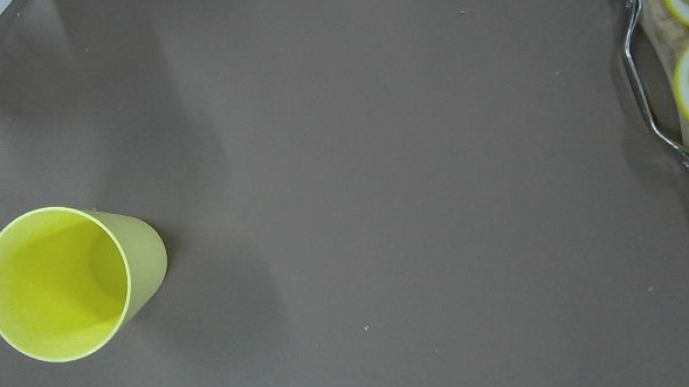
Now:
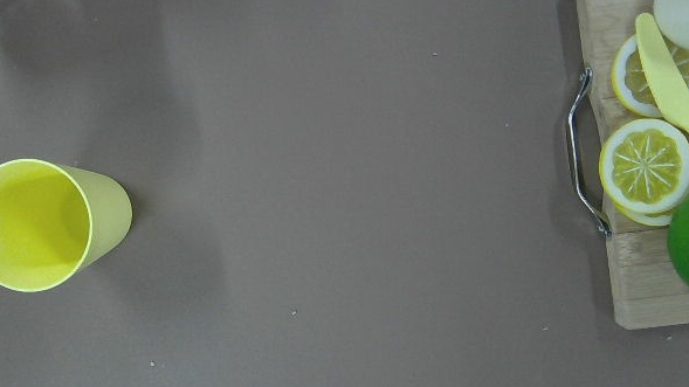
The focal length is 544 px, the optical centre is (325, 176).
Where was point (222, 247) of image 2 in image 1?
[272, 269]
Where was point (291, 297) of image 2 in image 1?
[360, 310]
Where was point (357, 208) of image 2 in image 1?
[412, 197]
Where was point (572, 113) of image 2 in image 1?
[628, 45]
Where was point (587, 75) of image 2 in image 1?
[635, 0]
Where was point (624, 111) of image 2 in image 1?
[685, 30]
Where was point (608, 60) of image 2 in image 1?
out of view
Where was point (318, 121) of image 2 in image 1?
[350, 110]
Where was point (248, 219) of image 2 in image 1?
[294, 233]
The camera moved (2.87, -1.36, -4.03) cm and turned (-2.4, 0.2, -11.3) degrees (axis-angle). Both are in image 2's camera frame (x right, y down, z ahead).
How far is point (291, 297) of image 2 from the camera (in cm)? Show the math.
Match in image 1: (360, 310)
Lens distortion: small
Corrected for the turn = (360, 310) rotated by (2.4, -0.2, 11.3) degrees = (333, 290)
Shift in x = 333 - 291 = 42 px
Pixels from centre = 333 - 325 = 8 px
Depth = (focal length * move right - pixels from centre * move ahead) / shift = (544 * 2.87 - 8 * (-4.03)) / 42 = (1561.28 - (-32.24)) / 42 = 1593.52 / 42 = 37.9 cm
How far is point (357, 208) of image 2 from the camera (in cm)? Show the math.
Match in image 1: (412, 197)
Lens distortion: small
Corrected for the turn = (412, 197) rotated by (2.4, -0.2, 11.3) degrees = (406, 191)
Shift in x = 406 - 357 = 49 px
Pixels from centre = 406 - 325 = 81 px
Depth = (focal length * move right - pixels from centre * move ahead) / shift = (544 * 2.87 - 81 * (-4.03)) / 49 = (1561.28 - (-326.43)) / 49 = 1887.71 / 49 = 38.5 cm
